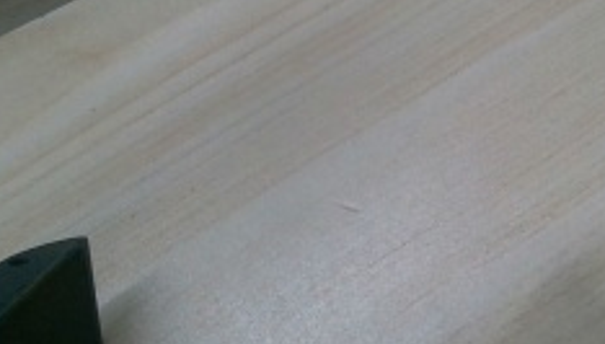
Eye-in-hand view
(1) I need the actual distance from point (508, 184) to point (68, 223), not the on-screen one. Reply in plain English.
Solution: Approximately 101 mm.
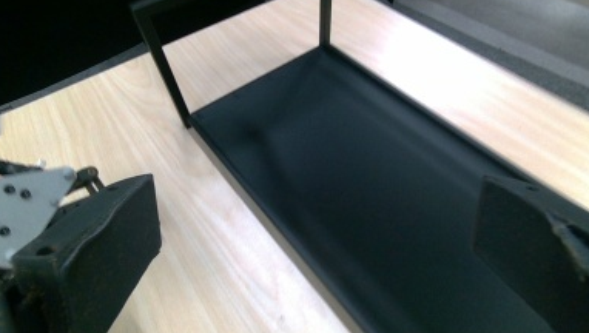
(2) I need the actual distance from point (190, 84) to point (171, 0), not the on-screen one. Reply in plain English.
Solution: Approximately 132 mm.
